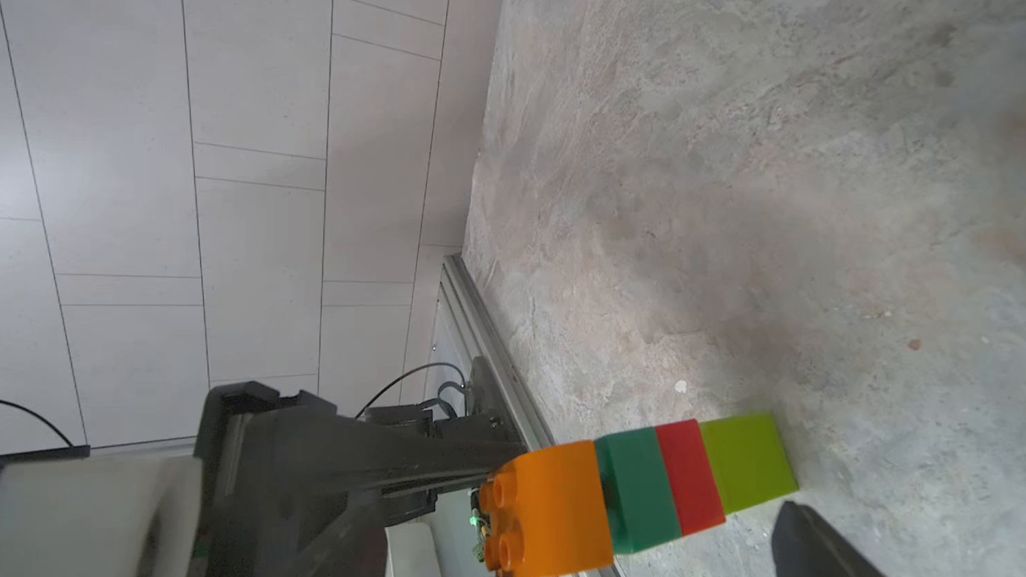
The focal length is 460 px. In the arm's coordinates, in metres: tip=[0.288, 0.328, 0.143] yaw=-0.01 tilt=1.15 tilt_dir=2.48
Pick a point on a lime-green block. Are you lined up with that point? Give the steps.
Lime-green block: pixel (748, 460)
Spot straight below the gripper: (908, 444)
Offset right in the picture ≈ -0.047 m
Offset up in the picture ≈ -0.012 m
Picture right, in the arm's axes = (cos(yaw), sin(yaw)) = (cos(-0.01), sin(-0.01)) = (1.000, -0.010)
Picture up, in the arm's axes = (-sin(yaw), cos(yaw)) = (0.010, 1.000)
Move = offset right · picture right + offset up · picture up = -0.047 · (1.000, -0.010) + (-0.012) · (0.010, 1.000) = (-0.047, -0.012) m
Target = tip + move = (0.288, 0.328) + (-0.047, -0.012) = (0.241, 0.316) m
Distance to move = √((-0.047)² + (-0.012)²) = 0.049 m
Lined up (within 0.02 m)? 0.049 ≥ 0.02, so no
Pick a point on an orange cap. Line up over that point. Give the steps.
Orange cap: pixel (550, 513)
Spot straight below the gripper: (908, 444)
Offset right in the picture ≈ -0.046 m
Offset up in the picture ≈ -0.015 m
Picture right, in the arm's axes = (cos(yaw), sin(yaw)) = (cos(-0.01), sin(-0.01)) = (1.000, -0.010)
Picture up, in the arm's axes = (-sin(yaw), cos(yaw)) = (0.010, 1.000)
Move = offset right · picture right + offset up · picture up = -0.046 · (1.000, -0.010) + (-0.015) · (0.010, 1.000) = (-0.046, -0.015) m
Target = tip + move = (0.288, 0.328) + (-0.046, -0.015) = (0.242, 0.313) m
Distance to move = √((-0.046)² + (-0.015)²) = 0.048 m
Lined up to begin with (within 0.02 m)? 0.048 ≥ 0.02, so no
